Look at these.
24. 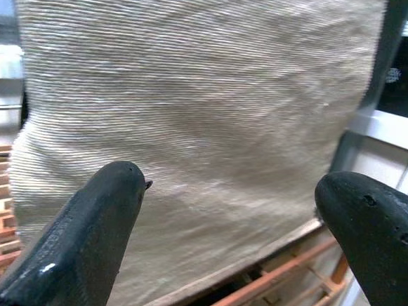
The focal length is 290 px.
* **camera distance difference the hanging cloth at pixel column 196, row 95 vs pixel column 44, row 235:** 4.6 in
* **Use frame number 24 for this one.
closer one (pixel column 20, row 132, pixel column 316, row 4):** Pixel column 20, row 132
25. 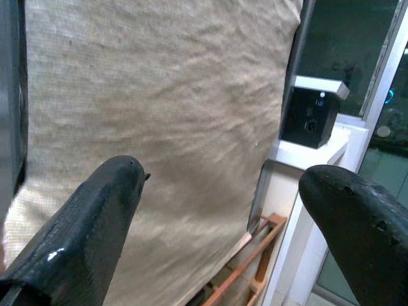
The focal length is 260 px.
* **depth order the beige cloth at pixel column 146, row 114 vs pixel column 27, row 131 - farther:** The beige cloth at pixel column 146, row 114
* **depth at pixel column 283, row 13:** 11.2 in
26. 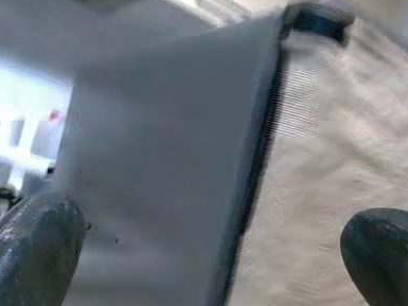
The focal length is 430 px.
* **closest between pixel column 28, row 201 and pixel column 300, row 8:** Pixel column 28, row 201
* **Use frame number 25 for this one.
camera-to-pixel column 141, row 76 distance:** 5.8 in
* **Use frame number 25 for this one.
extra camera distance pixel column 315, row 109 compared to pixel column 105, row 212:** 21.6 in
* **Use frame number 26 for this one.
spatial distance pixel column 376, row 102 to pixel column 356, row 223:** 8.9 in
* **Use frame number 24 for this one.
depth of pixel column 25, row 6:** 4.9 in
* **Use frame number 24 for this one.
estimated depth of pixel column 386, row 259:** 2.7 in
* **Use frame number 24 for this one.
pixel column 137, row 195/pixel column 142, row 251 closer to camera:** Pixel column 137, row 195
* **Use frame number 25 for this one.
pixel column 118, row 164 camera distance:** 3.3 in
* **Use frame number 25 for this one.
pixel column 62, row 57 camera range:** 4.7 in
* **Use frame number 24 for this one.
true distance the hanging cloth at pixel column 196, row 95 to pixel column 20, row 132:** 3.9 in
